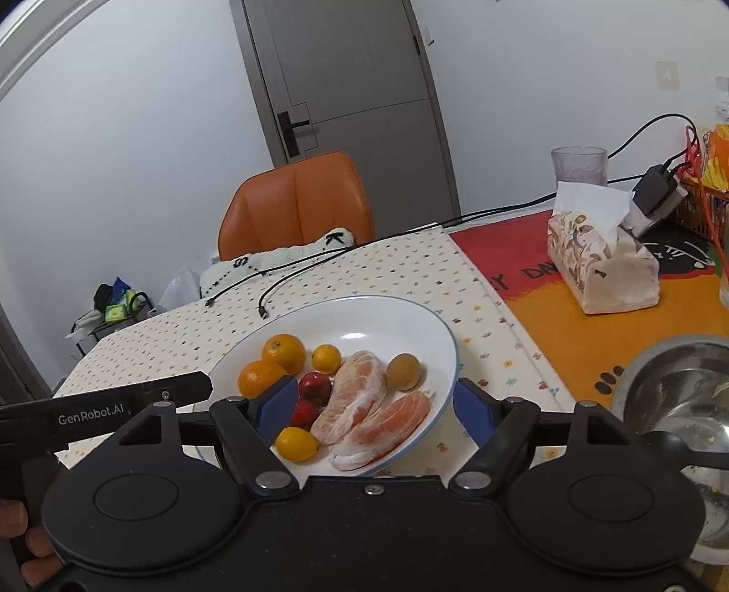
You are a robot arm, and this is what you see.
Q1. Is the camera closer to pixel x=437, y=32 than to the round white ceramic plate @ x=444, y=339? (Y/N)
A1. N.

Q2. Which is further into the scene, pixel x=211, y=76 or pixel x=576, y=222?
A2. The more distant is pixel x=211, y=76.

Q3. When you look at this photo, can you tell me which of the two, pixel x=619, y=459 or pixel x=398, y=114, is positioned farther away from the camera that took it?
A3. Pixel x=398, y=114, it's more distant.

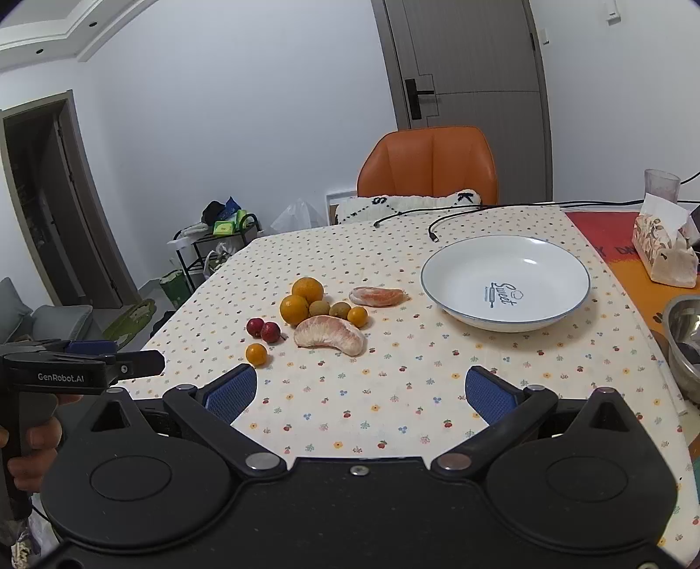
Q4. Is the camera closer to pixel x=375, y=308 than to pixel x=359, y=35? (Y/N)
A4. Y.

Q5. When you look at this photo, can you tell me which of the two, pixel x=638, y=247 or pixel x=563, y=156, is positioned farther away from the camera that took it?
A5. Pixel x=563, y=156, it's more distant.

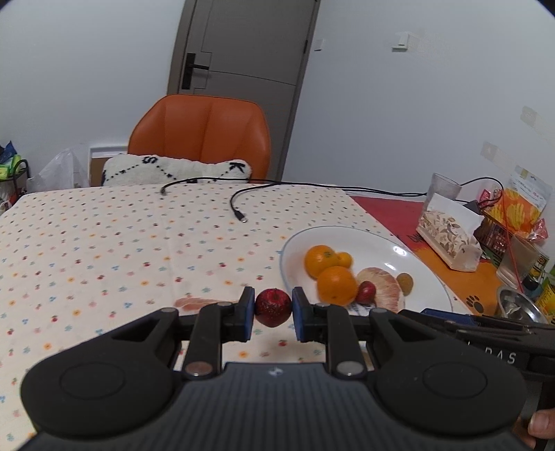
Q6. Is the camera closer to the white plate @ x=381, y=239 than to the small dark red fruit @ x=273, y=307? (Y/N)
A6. N.

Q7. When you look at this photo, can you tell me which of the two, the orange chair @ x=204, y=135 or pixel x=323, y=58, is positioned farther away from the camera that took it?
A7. Pixel x=323, y=58, it's more distant.

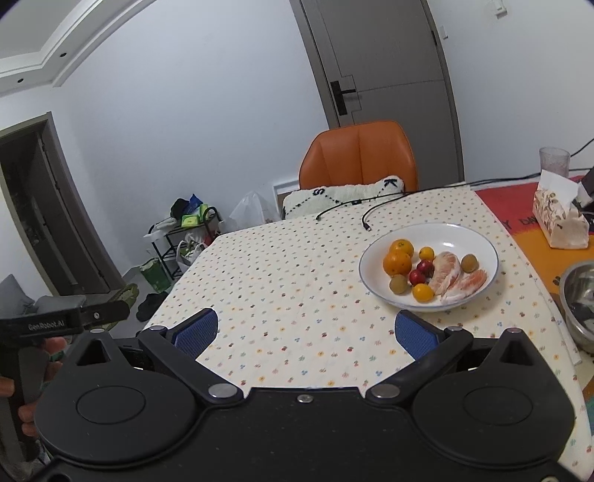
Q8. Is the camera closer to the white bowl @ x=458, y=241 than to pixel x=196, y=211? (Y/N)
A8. Y.

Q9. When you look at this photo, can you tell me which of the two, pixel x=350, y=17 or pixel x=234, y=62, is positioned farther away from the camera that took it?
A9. Pixel x=234, y=62, it's more distant.

